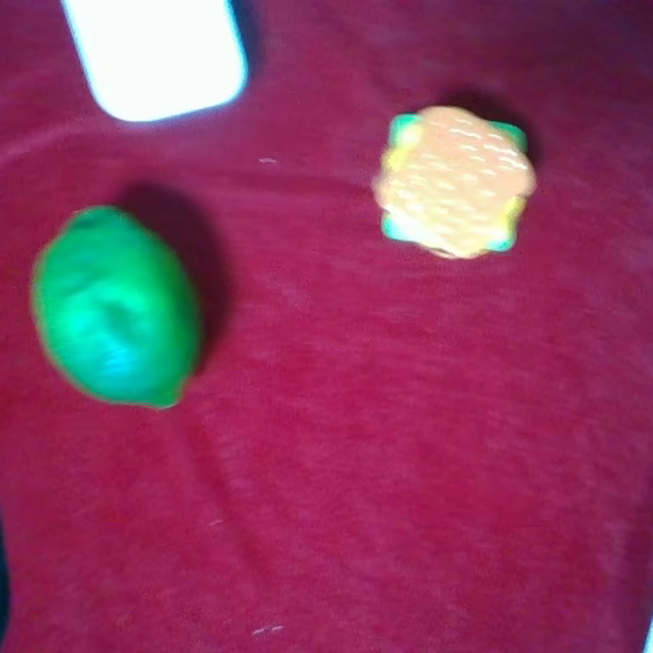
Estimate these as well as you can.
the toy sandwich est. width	0.061 m
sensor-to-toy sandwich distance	0.338 m
